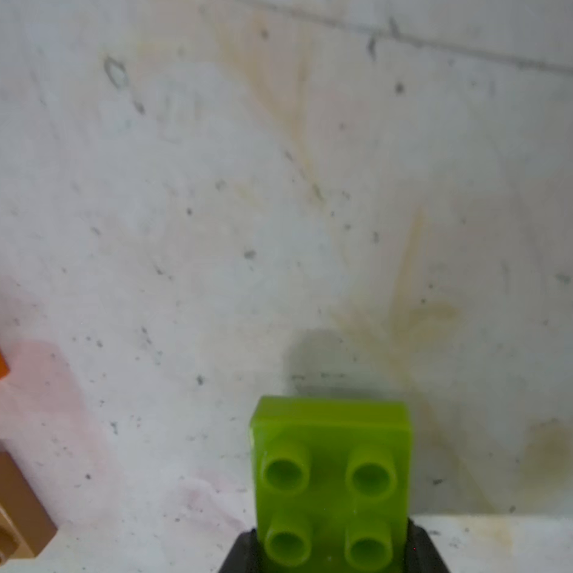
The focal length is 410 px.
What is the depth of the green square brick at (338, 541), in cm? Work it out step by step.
Real size ~ 3.0 cm
Opposite edges: (259, 537), (404, 545)
Size in pixels = sqrt((404 - 259)**2 + (545 - 537)**2) = 145 px
Distance = focal length * real size / size in pixels = 410 * 3.0 / 145 = 8.5 cm
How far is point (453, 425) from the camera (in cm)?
9.3
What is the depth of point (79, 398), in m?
0.109
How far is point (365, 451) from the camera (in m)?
0.077
